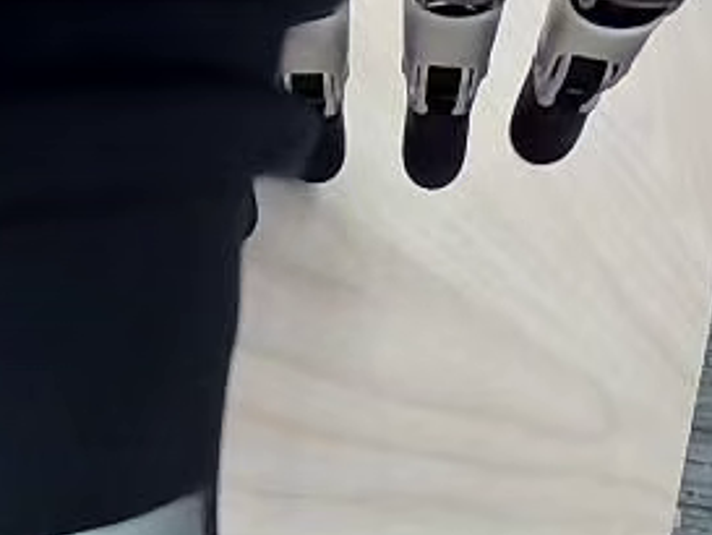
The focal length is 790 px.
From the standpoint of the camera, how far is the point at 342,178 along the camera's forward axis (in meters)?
0.200

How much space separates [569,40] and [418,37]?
26mm

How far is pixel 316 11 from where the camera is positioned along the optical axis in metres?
0.071

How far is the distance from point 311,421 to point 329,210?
53mm

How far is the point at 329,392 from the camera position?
0.649 feet

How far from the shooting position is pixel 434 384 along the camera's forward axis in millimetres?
233

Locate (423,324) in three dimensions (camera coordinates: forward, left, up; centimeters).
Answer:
(22.8, -2.0, -1.7)

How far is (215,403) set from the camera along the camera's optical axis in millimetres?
67

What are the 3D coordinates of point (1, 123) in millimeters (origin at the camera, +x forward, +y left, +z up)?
(51, 23, 9)

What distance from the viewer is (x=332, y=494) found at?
0.198 meters

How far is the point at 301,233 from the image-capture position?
0.623ft

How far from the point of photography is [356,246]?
20.5cm

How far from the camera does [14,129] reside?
5.1 centimetres

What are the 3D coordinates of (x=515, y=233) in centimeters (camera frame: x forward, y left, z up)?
(27.0, -5.4, 1.1)
